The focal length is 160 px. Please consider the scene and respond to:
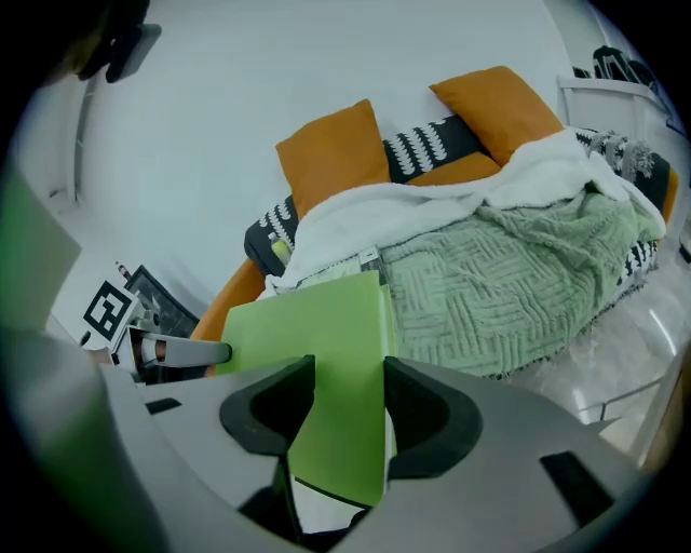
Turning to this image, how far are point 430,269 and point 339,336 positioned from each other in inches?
10.76

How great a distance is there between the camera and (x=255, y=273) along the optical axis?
0.750m

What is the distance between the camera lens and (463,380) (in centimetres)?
6.2

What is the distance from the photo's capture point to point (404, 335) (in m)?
0.252

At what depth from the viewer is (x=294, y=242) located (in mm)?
718

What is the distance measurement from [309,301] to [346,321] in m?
0.039

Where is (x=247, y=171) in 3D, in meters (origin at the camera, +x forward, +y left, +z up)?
(0.605, 0.474, 0.508)

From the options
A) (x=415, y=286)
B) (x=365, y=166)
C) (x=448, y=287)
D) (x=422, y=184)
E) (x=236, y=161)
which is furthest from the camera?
(x=236, y=161)

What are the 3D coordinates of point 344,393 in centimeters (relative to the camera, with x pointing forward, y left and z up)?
(10.2, 0.3, -8.0)

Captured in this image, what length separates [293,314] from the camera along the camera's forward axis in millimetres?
140

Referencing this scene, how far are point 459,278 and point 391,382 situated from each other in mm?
260

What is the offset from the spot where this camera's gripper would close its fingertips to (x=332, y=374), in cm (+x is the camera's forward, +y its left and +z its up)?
(0.3, 0.6, -1.6)

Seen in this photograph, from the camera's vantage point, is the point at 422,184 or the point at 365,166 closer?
the point at 365,166

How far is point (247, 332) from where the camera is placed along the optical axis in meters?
0.158

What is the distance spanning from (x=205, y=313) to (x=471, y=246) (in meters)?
0.880

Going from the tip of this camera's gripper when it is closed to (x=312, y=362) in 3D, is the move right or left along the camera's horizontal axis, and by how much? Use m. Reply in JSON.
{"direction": "left", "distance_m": 0.018}

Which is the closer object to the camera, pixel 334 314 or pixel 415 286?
pixel 334 314

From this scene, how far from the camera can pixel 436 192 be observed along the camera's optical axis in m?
0.364

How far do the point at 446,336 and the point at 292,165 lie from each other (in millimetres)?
612

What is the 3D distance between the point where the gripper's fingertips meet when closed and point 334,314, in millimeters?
32

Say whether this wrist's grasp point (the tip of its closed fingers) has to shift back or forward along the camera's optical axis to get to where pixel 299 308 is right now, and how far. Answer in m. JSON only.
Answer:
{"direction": "forward", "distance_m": 0.033}

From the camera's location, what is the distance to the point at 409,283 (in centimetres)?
32.0

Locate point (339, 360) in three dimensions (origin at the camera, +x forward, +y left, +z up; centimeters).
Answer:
(11.1, 0.7, -5.8)

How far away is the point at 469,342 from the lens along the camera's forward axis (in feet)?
0.643

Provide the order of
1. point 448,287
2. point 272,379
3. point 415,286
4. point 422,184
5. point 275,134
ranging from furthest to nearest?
point 275,134, point 422,184, point 415,286, point 448,287, point 272,379

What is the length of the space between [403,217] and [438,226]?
3.69 inches

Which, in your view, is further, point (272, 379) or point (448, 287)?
point (448, 287)
